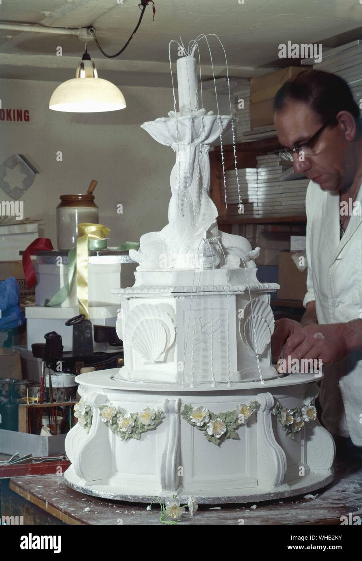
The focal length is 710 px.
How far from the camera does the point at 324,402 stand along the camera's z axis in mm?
2154

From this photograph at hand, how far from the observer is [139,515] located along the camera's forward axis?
156 cm

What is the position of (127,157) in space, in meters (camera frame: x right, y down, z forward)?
(-0.34, -0.79, 4.57)

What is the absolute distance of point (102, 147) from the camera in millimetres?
4488

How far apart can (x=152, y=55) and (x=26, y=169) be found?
40.5 inches

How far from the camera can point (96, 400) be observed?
173 centimetres

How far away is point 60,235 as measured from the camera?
3.58 metres

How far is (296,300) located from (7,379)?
68.1 inches

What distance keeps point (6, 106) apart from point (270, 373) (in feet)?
9.86

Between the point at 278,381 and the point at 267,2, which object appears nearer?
the point at 278,381

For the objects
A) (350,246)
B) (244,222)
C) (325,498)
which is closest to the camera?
(325,498)

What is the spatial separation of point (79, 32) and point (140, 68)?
2.43ft

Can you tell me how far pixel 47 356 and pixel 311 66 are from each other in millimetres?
2225

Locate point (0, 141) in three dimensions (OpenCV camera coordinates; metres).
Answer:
(-1.07, -0.82, 4.21)

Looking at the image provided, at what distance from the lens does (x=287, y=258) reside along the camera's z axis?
3.79m

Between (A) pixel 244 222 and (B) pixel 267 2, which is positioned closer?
(B) pixel 267 2

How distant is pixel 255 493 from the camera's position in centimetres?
162

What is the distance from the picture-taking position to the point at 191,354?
5.65ft

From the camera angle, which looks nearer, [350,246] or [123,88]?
[350,246]

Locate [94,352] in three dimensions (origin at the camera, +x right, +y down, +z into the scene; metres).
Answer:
(-0.35, 0.29, 2.90)

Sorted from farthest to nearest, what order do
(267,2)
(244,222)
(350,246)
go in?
(244,222), (267,2), (350,246)

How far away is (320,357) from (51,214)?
2.84 m

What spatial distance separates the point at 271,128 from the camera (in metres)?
3.92
